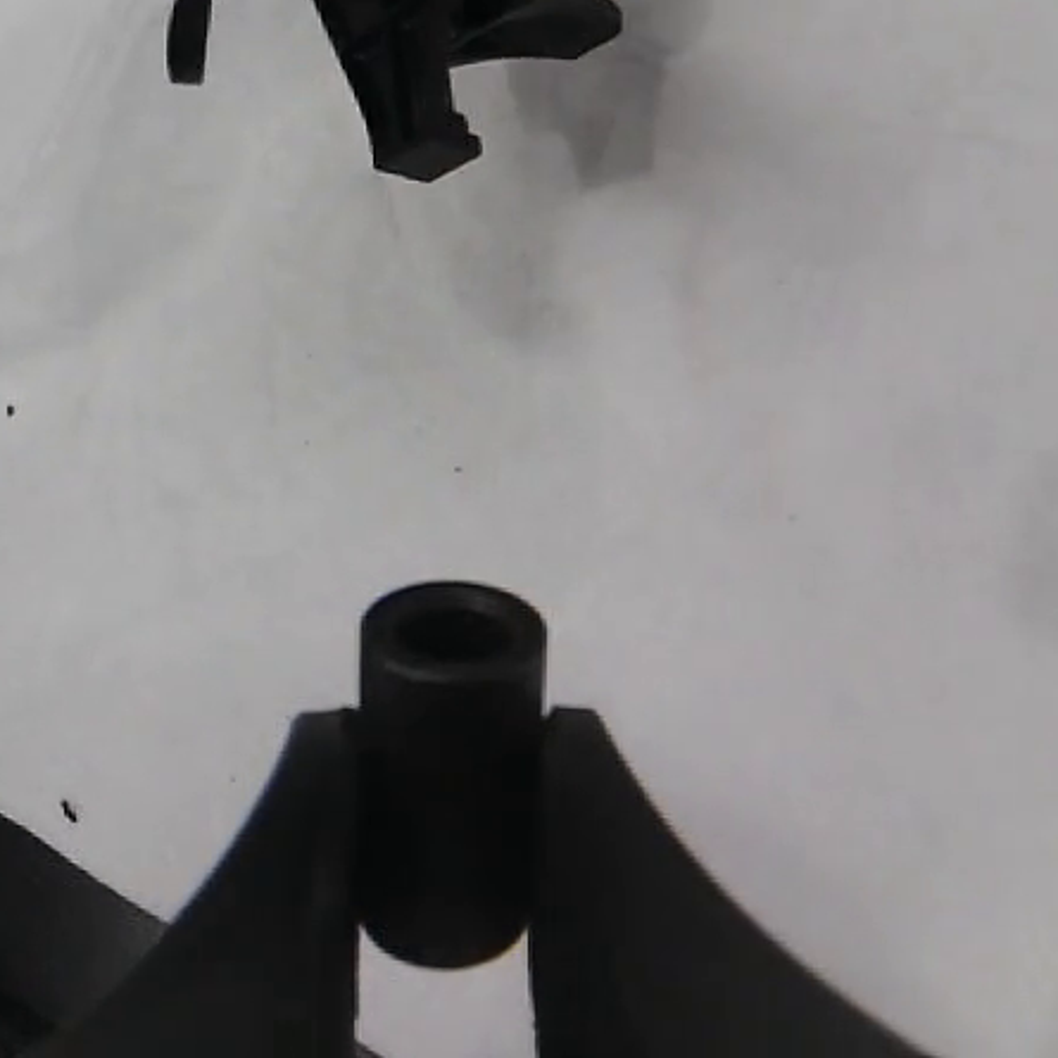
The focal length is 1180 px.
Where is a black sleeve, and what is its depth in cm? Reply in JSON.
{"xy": [448, 785], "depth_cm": 10.2}
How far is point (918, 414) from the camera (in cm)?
32.2
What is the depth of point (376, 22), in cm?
25.5
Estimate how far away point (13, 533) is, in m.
0.399
